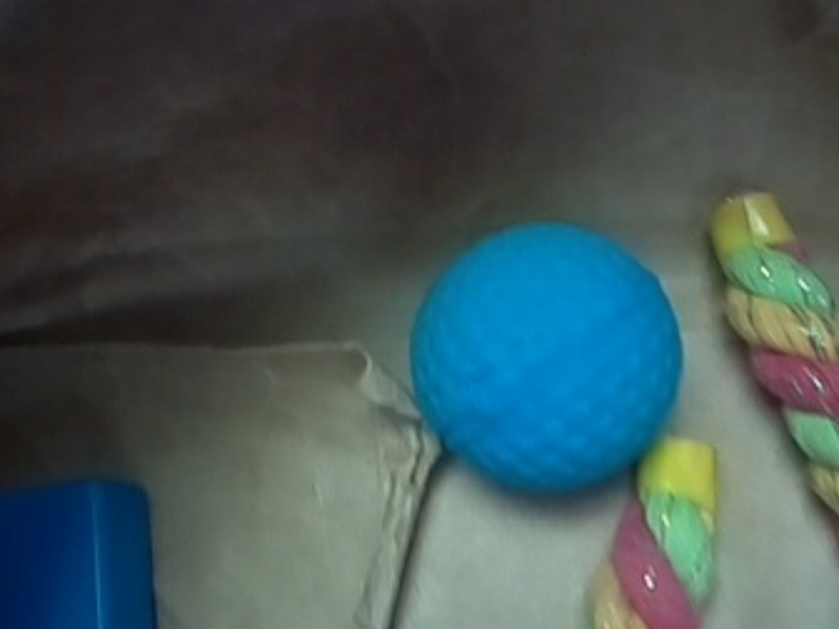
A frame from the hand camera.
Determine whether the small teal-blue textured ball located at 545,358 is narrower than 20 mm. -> No.
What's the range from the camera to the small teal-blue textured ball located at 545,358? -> 110 mm.
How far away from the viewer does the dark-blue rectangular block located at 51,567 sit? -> 129 mm.
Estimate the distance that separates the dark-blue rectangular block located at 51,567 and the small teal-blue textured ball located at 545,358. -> 86 mm.
